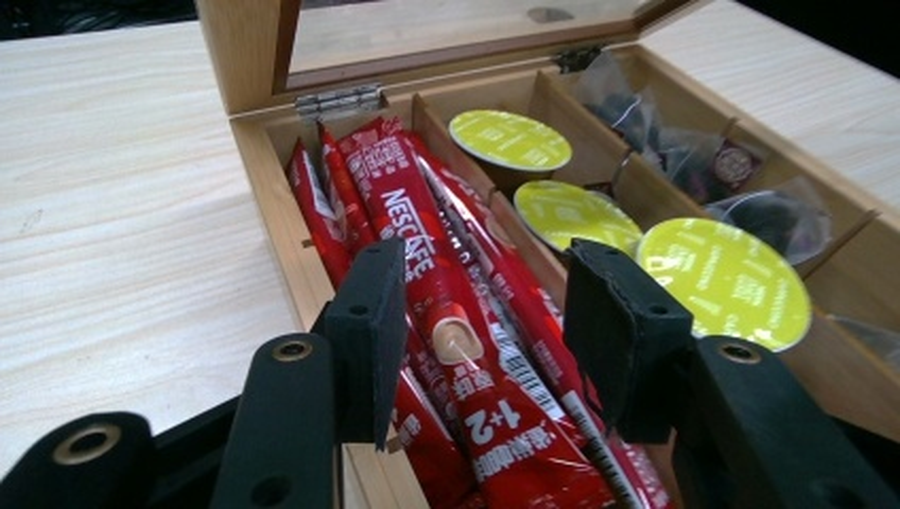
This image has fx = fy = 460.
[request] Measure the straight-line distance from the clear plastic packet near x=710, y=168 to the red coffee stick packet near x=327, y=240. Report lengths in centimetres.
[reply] ~17.6 cm
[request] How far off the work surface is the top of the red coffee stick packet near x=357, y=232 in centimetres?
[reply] ~7.2 cm
